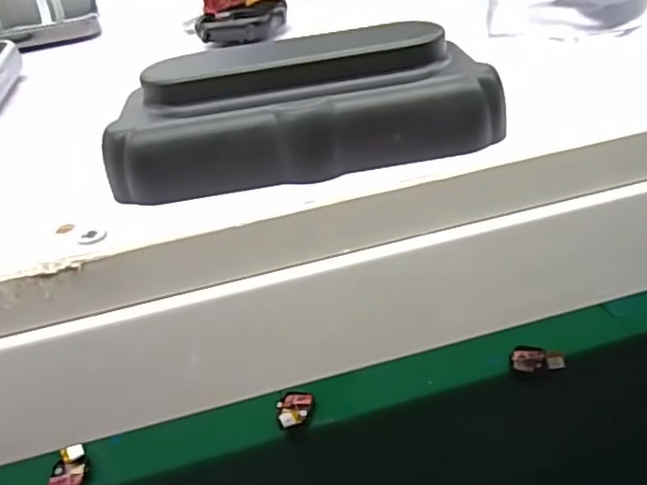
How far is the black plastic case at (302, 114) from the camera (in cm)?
16.6
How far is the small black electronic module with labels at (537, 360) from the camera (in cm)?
67.5
